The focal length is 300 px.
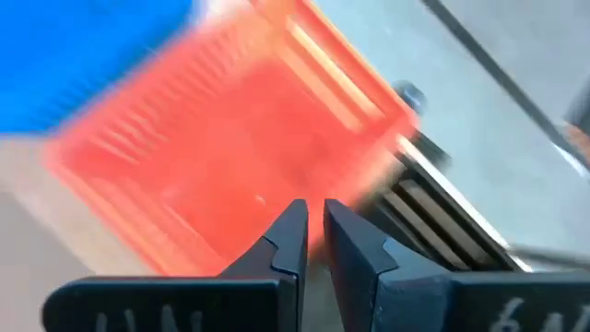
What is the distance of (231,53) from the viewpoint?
0.718 ft

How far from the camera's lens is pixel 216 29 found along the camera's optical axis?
0.22m

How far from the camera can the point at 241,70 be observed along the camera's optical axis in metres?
0.22

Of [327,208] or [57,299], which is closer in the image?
[57,299]

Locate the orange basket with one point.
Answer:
(230, 157)

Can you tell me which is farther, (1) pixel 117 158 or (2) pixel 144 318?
(1) pixel 117 158

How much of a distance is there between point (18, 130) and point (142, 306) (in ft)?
0.70

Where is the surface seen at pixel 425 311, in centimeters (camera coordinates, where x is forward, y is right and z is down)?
(4.1, 1.8, 2.0)

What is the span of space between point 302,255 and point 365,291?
17 mm

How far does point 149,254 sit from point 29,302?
0.357 feet

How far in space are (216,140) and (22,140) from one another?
119 mm

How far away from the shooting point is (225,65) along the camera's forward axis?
0.22m

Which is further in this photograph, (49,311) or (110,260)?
(110,260)

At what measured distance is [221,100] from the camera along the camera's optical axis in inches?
8.57

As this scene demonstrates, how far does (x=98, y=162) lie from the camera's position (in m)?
0.19

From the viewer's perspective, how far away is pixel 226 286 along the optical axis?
3.4 centimetres

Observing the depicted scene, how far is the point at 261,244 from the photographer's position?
0.234 ft

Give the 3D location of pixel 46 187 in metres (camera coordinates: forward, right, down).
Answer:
(0.193, -0.161, 0.013)
